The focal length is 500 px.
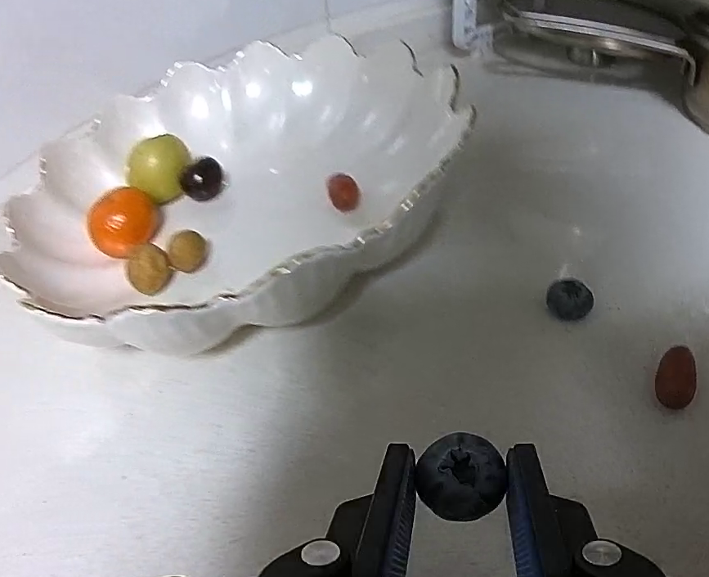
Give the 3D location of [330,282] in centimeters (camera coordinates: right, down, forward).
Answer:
(-1.0, -0.2, 20.5)

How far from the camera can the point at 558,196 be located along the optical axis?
0.965 feet

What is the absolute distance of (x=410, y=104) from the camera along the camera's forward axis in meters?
0.30

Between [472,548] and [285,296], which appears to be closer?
[472,548]

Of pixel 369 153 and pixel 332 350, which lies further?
pixel 369 153

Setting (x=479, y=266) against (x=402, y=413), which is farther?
(x=479, y=266)

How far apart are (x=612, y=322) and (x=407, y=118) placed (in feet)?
0.57

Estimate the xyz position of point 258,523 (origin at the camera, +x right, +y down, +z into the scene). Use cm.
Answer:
(-4.1, 9.0, 18.1)

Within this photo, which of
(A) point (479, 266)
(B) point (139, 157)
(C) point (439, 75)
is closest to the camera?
(A) point (479, 266)

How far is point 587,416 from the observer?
189mm

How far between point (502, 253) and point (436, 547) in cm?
16.1

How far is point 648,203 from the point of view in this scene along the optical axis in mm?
281

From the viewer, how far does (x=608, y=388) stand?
0.644ft

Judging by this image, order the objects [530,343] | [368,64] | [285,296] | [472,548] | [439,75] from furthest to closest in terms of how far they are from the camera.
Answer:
[368,64] → [439,75] → [530,343] → [285,296] → [472,548]

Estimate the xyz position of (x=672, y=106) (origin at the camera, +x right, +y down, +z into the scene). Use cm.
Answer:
(28.7, -18.0, 38.1)

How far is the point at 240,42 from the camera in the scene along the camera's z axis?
1.299 feet

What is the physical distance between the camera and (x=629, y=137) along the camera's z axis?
0.34m

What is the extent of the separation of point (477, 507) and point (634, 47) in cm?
41.2

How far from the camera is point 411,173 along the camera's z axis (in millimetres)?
278

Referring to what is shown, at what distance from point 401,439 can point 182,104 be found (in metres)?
0.31

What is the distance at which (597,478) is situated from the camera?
16.9 cm

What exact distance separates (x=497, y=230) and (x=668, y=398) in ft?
0.45

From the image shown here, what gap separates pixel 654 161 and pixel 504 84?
0.17 meters
